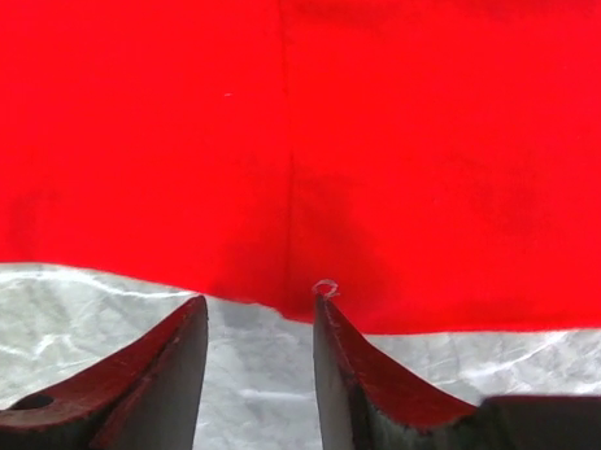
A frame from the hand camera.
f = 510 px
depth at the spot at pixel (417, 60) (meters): 0.136
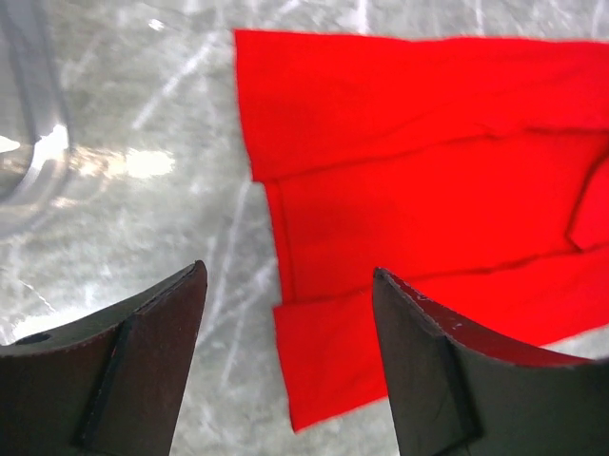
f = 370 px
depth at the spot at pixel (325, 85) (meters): 0.268
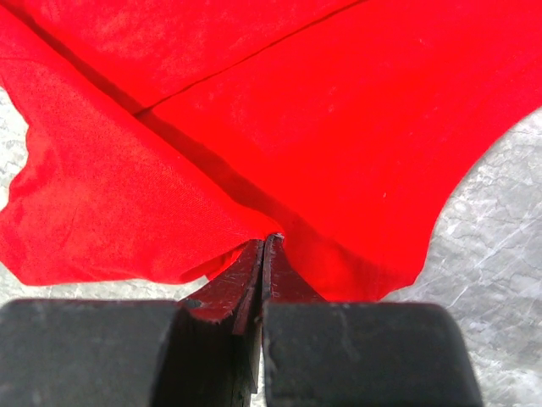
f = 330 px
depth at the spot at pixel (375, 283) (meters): 0.174
